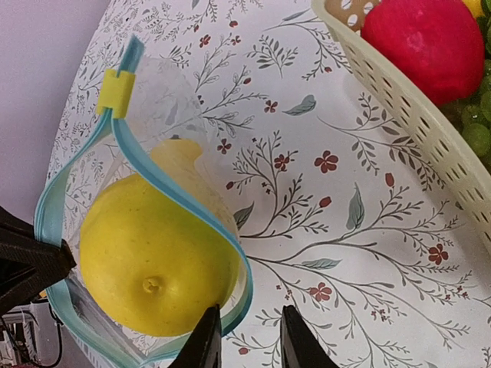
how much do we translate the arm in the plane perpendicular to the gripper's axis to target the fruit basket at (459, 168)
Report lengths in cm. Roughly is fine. 10 centimeters right and 5 centimeters up should do it.
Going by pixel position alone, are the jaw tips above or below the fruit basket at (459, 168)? The jaw tips appear below the fruit basket at (459, 168) in the photo.
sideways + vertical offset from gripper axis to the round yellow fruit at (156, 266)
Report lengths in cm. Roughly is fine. I'd say 3 centimeters left and 2 centimeters up.
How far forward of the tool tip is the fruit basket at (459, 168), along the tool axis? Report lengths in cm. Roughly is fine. That'd be 3 centimeters.
